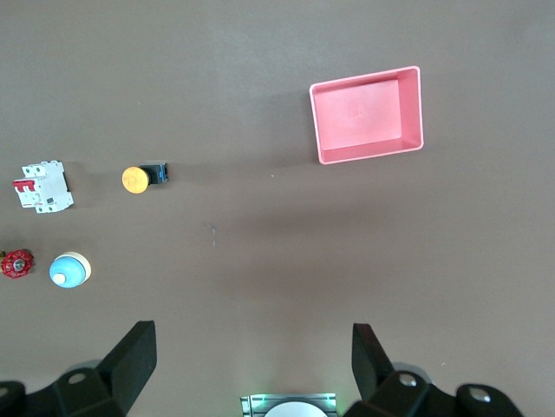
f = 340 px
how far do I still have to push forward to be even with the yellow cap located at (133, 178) around 0.331 m
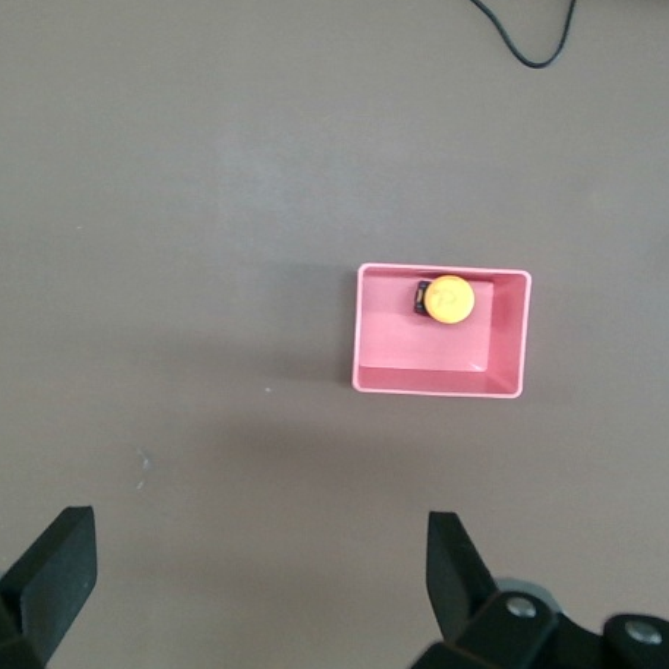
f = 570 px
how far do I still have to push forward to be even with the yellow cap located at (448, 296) around 0.312 m
